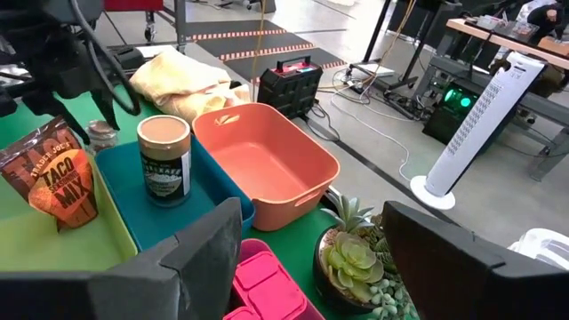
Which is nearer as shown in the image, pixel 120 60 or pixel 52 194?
pixel 52 194

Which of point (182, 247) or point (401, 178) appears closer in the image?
point (182, 247)

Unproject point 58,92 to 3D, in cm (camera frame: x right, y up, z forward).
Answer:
(-24.6, 7.4, 30.5)

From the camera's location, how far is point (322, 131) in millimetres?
2480

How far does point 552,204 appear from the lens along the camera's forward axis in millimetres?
2419

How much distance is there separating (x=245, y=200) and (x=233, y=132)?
0.186 m

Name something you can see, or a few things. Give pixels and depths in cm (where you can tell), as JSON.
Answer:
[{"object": "tan-lidded jar", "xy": [164, 158], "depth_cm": 32.9}, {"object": "blue tray", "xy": [200, 209]}, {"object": "taco mix packet", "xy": [58, 181], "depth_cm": 30.9}]

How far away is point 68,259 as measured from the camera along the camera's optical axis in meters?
0.319

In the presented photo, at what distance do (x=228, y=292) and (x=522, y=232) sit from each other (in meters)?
2.620

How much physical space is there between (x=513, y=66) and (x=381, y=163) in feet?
3.514

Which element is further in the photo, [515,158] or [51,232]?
[515,158]

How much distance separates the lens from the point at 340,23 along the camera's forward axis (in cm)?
526.6

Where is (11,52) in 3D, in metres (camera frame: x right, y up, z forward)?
(-0.305, 0.119, 0.316)

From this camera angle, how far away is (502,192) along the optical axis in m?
2.380

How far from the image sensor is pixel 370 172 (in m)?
2.170

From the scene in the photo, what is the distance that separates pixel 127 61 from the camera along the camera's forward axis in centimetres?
38.1

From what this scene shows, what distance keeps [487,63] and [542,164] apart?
3.602 feet

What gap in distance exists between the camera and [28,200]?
0.286 meters
